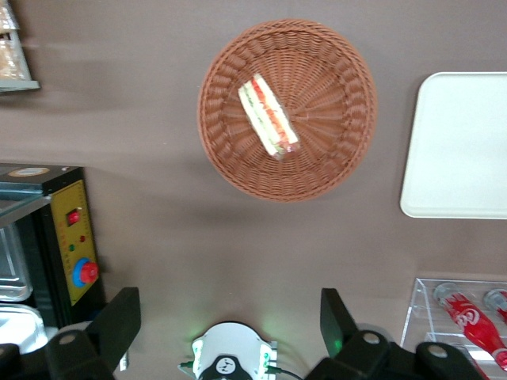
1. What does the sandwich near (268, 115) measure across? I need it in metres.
0.052
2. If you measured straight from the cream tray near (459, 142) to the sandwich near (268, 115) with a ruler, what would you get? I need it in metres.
0.364
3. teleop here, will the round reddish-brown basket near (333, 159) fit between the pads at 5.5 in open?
No.
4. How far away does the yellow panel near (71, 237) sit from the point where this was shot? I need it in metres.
0.569
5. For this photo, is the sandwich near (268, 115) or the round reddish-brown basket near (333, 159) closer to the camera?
sandwich
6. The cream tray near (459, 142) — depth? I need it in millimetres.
555
